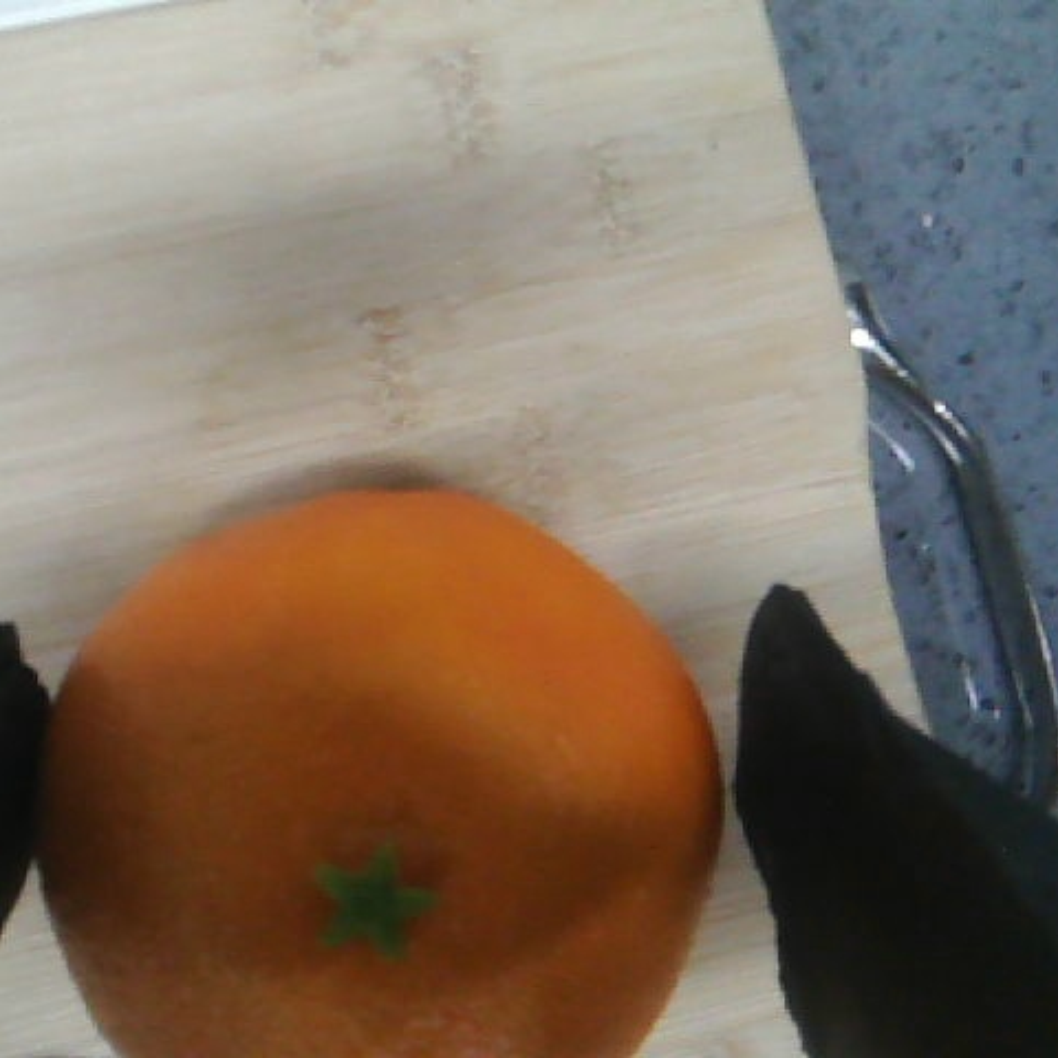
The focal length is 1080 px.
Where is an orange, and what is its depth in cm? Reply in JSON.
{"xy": [384, 776], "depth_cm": 9.8}
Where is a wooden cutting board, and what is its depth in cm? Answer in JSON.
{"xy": [80, 292], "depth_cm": 15.8}
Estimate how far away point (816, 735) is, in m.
0.098
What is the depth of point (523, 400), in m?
0.161
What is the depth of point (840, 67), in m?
0.188
